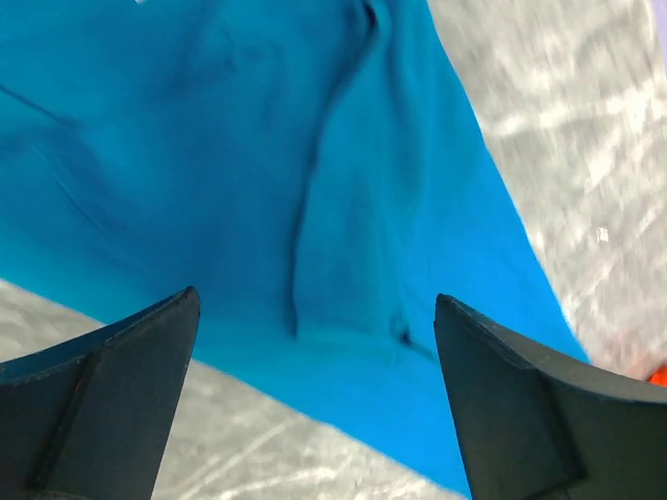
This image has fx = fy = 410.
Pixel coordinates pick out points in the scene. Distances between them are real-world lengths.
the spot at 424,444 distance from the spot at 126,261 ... 0.311 metres.
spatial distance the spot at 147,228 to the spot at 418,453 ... 0.321 metres.
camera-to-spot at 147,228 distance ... 0.192 metres.
